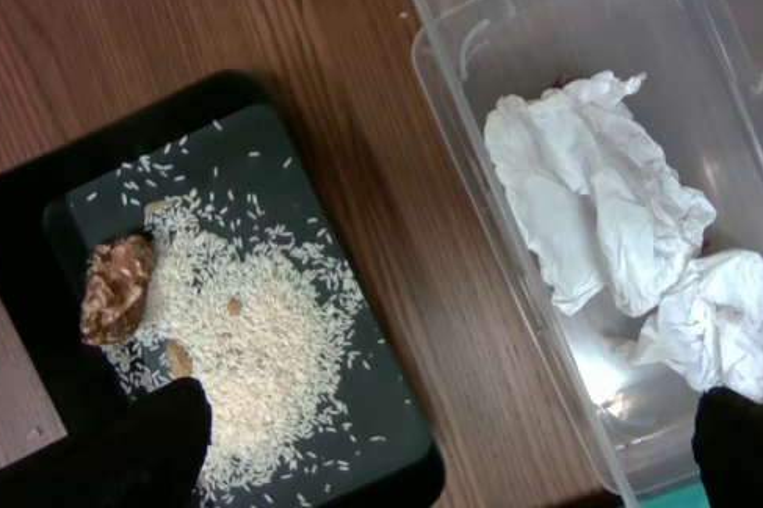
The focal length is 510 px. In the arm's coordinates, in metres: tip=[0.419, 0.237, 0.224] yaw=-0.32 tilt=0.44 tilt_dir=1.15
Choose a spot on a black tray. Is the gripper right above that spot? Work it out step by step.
Black tray: at (36, 224)
Spot straight below the gripper: (437, 272)
Gap right in the image: about -0.249 m
Gap up in the image: about 0.028 m
Image right, in the arm's axes = (cos(yaw), sin(yaw)) = (cos(-0.32), sin(-0.32)) = (0.949, -0.315)
Image up, in the arm's axes = (-sin(yaw), cos(yaw)) = (0.315, 0.949)
Move = gap right * image right + gap up * image up = -0.249 * (0.949, -0.315) + 0.028 * (0.315, 0.949) = (-0.227, 0.105) m
New position = tip + move = (0.419, 0.237) + (-0.227, 0.105) = (0.192, 0.342) m
Distance to move = sqrt((-0.227)^2 + 0.105^2) = 0.250 m
Lined up (within 0.02 m)? 0.250 >= 0.02, so no
